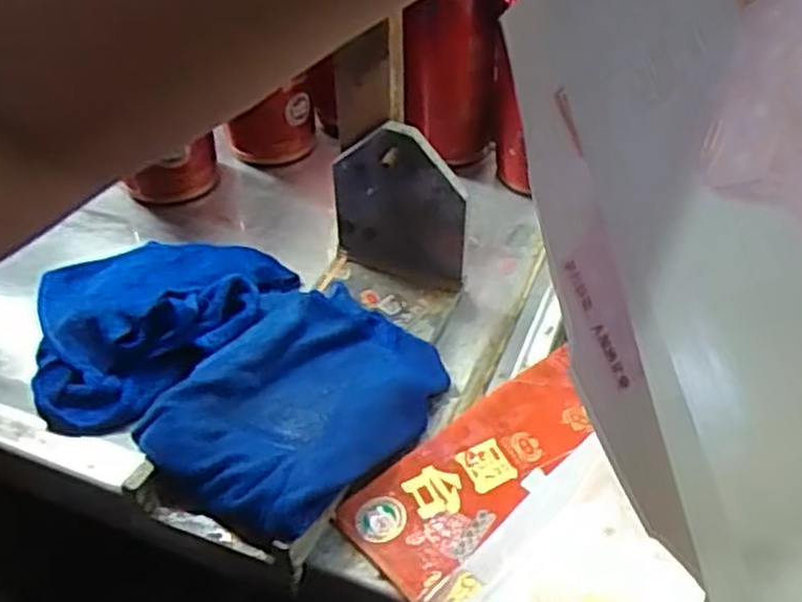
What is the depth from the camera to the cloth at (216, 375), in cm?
49.4
